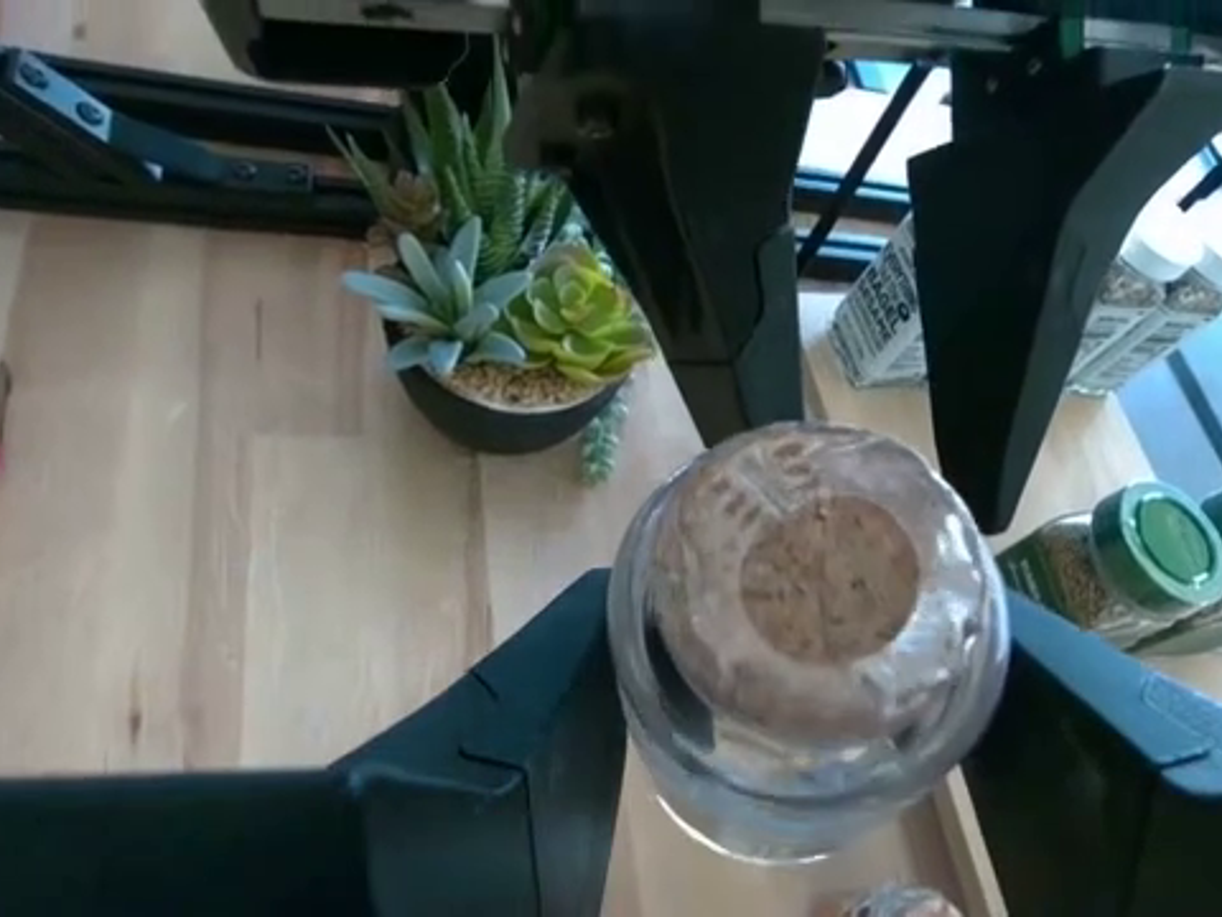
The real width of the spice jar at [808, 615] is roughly 1.5 inches.
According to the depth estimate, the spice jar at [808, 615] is 2.8 inches from the camera.
